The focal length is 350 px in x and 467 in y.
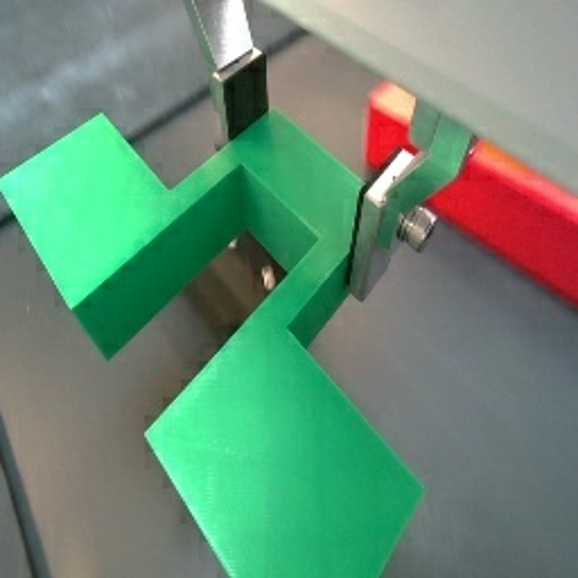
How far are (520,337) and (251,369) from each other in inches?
9.05

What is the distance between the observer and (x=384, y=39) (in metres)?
0.07

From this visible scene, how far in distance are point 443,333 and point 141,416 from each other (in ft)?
0.73

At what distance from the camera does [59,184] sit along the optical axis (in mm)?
147

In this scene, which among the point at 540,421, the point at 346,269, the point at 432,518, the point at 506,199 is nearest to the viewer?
the point at 346,269

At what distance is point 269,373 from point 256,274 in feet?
0.61

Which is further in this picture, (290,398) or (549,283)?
(549,283)

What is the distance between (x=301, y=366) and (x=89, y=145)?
12.2 centimetres

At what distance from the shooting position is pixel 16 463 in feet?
0.77

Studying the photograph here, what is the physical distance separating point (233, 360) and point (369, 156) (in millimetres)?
286

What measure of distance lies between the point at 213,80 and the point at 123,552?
202 mm

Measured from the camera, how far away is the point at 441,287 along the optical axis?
0.28 m

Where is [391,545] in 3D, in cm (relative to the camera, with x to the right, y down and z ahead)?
(2.9, 5.1, 9.3)

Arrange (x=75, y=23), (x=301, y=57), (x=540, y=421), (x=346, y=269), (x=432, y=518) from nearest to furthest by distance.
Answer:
(x=346, y=269) → (x=432, y=518) → (x=540, y=421) → (x=75, y=23) → (x=301, y=57)

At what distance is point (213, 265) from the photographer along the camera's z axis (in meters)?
0.30

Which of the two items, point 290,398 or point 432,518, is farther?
point 432,518

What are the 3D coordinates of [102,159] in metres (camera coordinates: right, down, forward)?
(-0.079, -0.042, 0.153)

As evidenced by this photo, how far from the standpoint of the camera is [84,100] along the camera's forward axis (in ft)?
1.29

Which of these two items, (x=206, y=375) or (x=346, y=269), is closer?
(x=206, y=375)

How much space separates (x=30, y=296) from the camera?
0.31m

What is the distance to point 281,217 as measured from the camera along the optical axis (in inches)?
5.82

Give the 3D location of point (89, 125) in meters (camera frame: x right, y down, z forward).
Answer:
(-0.090, -0.057, 0.162)

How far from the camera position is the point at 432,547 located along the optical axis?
19.5 cm
